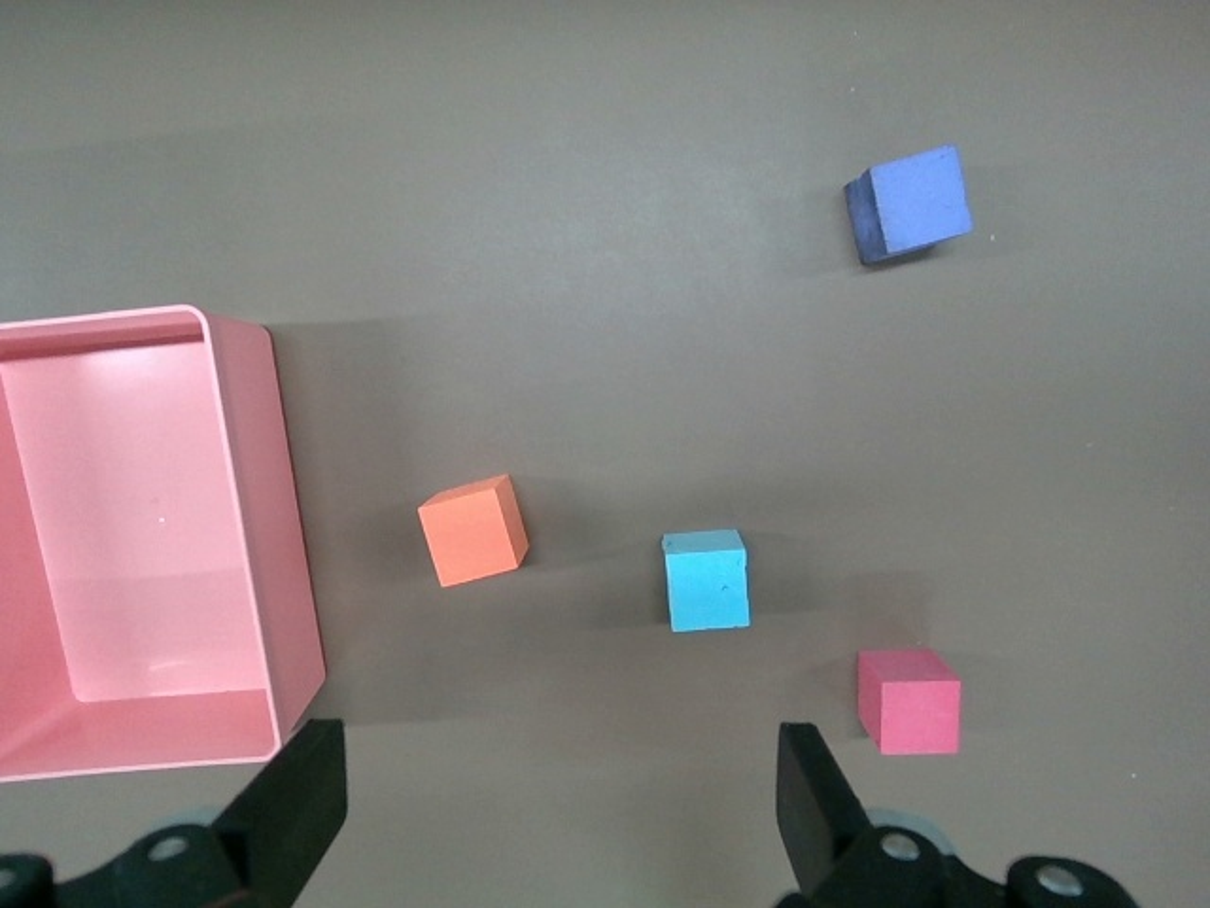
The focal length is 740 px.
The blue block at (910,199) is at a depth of 488 mm.
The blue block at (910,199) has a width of 76 mm.
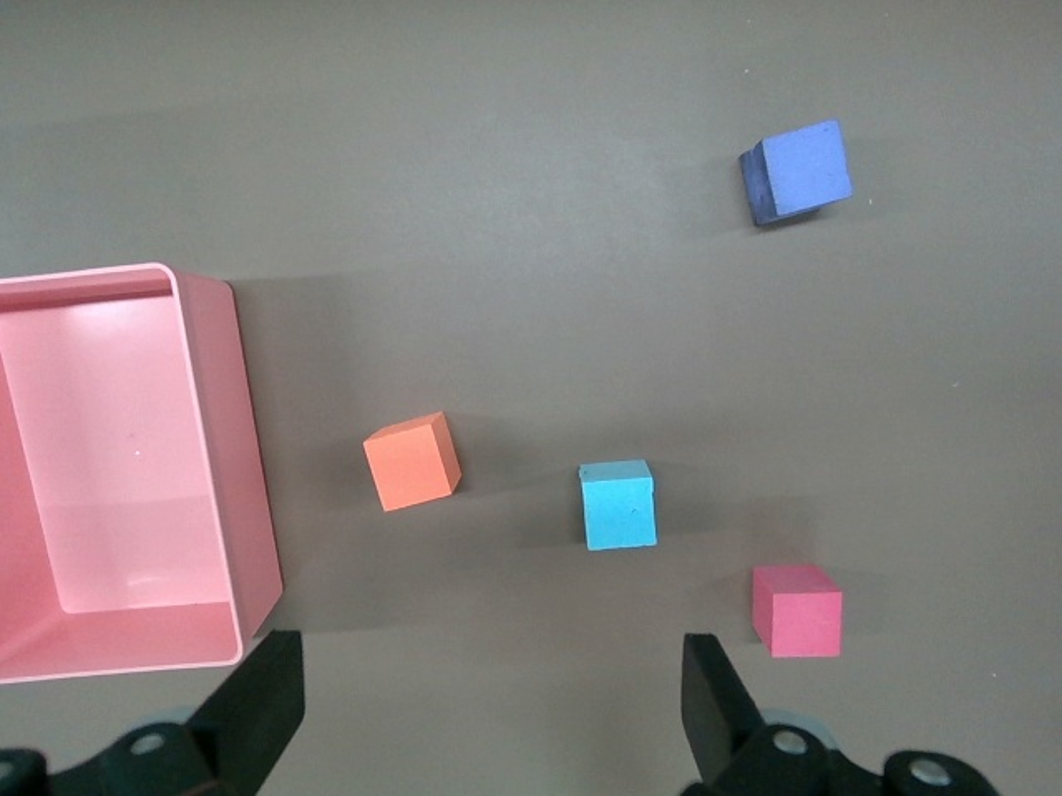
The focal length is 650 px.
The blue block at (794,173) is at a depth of 484 mm.
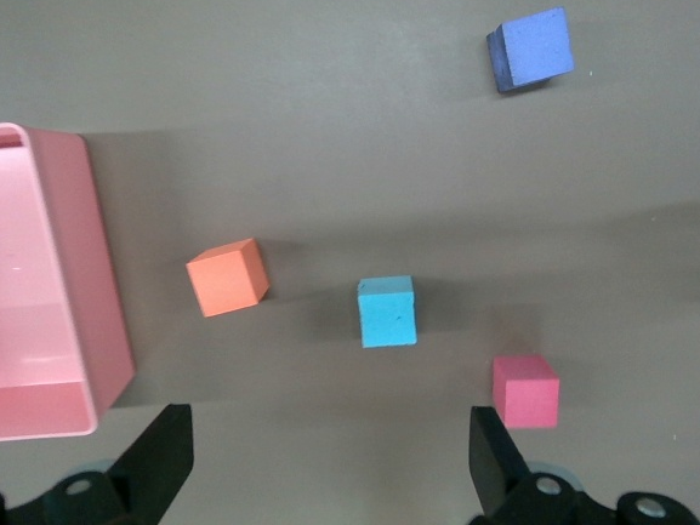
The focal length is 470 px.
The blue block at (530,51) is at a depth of 438 mm.
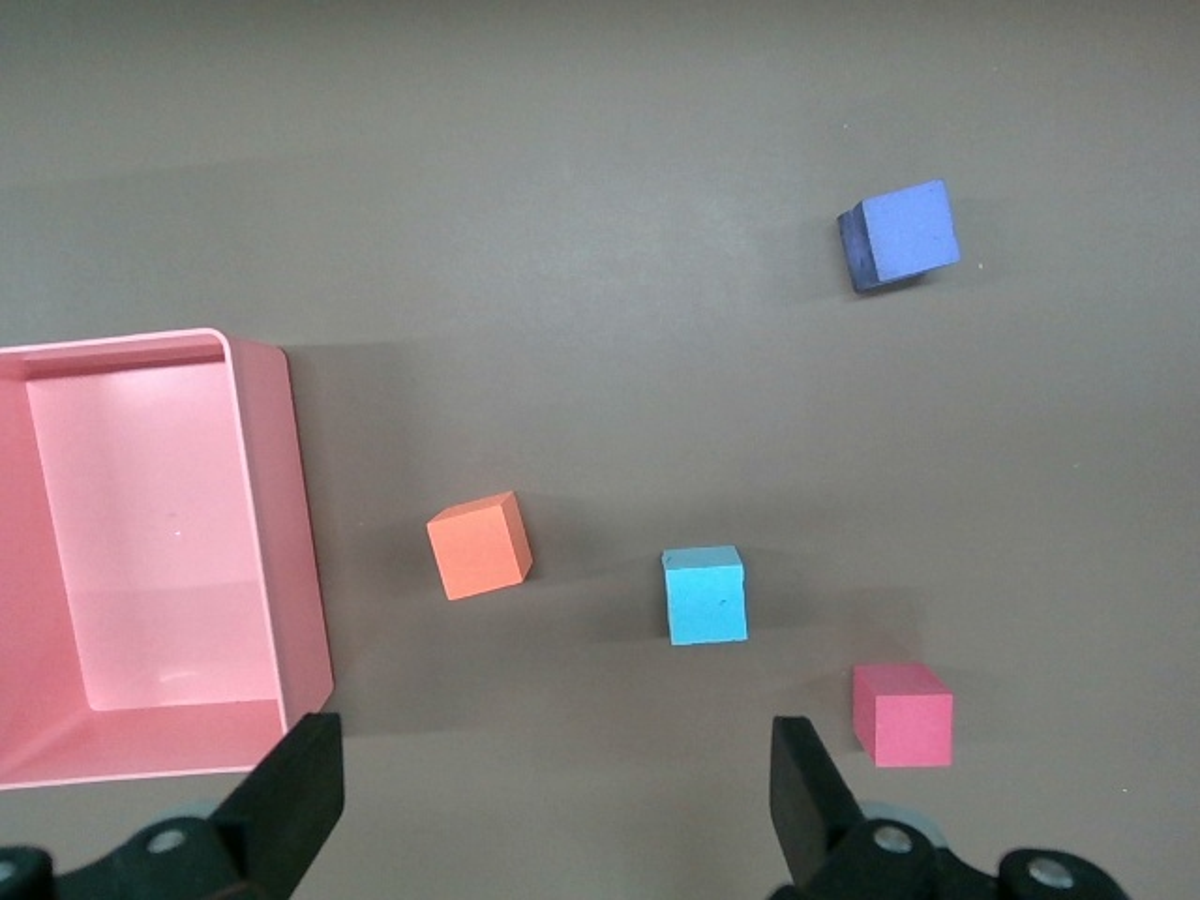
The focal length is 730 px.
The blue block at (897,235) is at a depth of 508 mm.
